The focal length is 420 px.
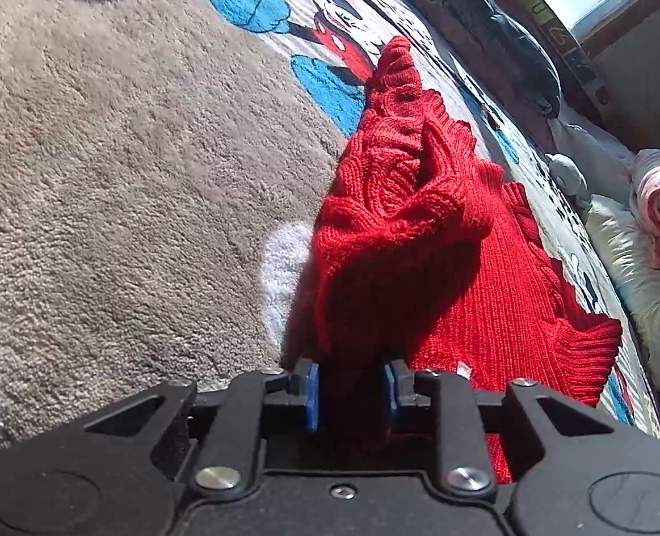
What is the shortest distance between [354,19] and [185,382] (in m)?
0.503

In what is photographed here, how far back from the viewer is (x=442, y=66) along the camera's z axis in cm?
71.5

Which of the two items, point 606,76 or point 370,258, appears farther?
point 606,76

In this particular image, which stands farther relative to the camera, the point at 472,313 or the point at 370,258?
the point at 472,313

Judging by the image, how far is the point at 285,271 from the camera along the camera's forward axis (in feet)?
0.529

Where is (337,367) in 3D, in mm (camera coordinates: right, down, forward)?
(2, 33, 137)

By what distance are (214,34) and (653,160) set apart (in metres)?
1.384

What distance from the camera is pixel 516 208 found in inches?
16.50

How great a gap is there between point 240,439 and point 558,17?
1.955 metres

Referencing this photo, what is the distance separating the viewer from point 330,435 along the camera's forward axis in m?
0.128

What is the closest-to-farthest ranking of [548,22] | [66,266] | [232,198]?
[66,266] < [232,198] < [548,22]

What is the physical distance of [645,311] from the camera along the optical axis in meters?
0.802

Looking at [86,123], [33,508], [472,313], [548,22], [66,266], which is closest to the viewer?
[33,508]

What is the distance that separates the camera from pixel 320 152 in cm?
22.0

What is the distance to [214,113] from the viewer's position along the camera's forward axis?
0.580 ft

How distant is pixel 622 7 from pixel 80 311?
2.146 metres

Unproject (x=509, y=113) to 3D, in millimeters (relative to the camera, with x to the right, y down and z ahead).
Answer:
(582, -503, 1224)

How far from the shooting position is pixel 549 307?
31.3cm

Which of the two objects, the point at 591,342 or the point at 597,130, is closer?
the point at 591,342

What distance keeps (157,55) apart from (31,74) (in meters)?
0.068

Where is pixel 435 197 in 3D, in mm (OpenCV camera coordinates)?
(39, -26, 153)

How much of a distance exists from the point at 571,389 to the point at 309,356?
21.2cm

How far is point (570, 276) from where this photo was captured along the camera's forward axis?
0.557m
